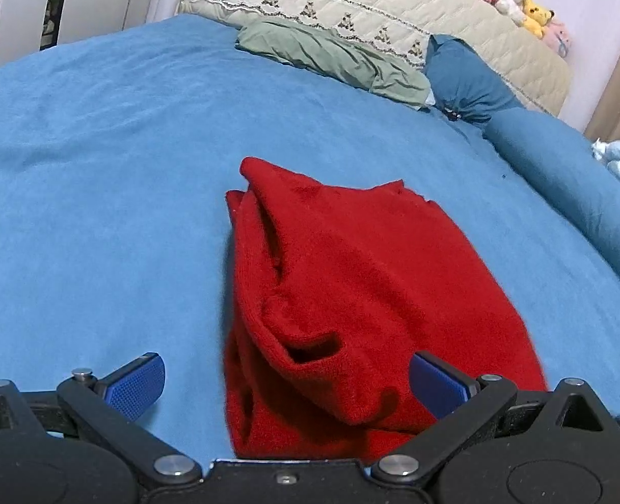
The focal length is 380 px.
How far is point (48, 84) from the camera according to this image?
365mm

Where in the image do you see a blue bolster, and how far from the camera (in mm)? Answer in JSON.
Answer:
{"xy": [597, 202], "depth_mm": 682}

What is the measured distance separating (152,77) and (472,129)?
1.096 meters

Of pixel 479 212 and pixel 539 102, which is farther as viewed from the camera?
pixel 539 102

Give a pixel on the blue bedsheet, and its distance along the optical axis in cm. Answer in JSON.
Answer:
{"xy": [62, 202], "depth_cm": 22.5}

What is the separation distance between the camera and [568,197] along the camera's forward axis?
2.492ft

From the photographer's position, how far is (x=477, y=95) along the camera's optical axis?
4.169 ft

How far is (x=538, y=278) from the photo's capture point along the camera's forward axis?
43.8cm

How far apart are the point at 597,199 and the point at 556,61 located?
114.6cm

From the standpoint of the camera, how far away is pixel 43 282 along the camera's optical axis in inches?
6.65

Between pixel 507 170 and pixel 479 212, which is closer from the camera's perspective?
pixel 479 212

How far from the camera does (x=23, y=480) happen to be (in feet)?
0.137

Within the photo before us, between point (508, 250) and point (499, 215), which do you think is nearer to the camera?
point (508, 250)

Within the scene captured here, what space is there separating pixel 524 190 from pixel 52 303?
0.972 metres

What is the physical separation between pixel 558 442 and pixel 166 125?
0.428 meters

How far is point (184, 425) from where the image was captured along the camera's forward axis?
145mm

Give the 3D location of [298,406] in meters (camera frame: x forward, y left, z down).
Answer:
(0.161, 0.005, 0.070)

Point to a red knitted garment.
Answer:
(357, 293)

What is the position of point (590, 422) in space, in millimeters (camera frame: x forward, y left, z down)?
(70, -73, 42)

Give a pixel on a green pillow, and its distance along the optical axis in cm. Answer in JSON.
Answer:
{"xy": [332, 56], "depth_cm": 103.3}

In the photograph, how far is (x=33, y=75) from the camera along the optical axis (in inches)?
14.60
